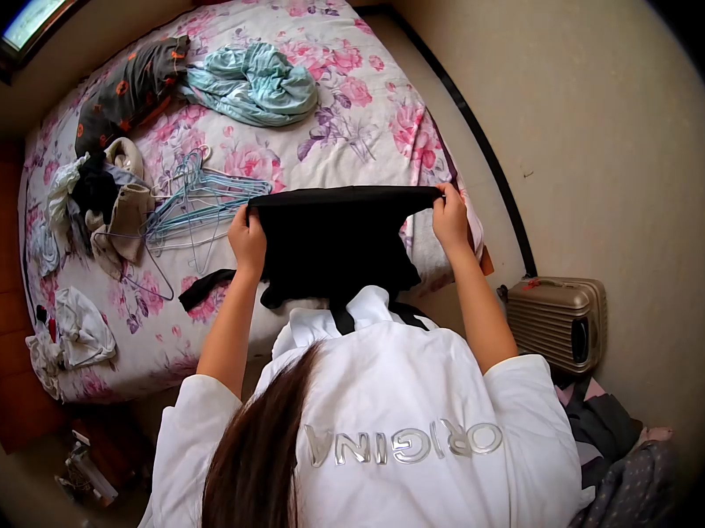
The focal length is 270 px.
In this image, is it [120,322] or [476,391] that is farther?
[120,322]

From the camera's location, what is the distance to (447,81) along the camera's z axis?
1486 millimetres

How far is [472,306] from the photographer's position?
385mm

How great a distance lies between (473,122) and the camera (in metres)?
1.49

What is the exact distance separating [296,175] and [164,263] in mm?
517

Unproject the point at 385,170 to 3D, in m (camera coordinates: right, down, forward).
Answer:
(0.103, -0.289, 0.802)

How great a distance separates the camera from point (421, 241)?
81.3 cm

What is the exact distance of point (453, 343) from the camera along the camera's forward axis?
281 millimetres

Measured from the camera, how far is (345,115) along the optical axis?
799 mm

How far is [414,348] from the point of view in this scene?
0.861ft

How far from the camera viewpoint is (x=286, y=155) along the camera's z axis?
2.530ft

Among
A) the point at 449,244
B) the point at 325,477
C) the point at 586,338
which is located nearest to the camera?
the point at 325,477

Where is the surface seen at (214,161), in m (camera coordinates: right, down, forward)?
(-0.442, -0.340, 0.751)

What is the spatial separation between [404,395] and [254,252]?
0.984 ft

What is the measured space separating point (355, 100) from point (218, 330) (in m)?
0.83

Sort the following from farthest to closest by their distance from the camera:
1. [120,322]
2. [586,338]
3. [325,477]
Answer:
[586,338] > [120,322] > [325,477]

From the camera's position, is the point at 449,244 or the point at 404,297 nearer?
the point at 449,244

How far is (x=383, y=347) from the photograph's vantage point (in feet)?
0.93

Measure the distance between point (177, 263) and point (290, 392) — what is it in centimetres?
73.4

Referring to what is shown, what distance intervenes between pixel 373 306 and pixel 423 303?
65.6 centimetres

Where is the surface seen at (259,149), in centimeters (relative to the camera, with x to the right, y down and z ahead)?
(-28.8, -36.4, 76.2)

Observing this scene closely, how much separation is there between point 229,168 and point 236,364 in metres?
0.65

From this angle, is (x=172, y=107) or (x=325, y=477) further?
(x=172, y=107)
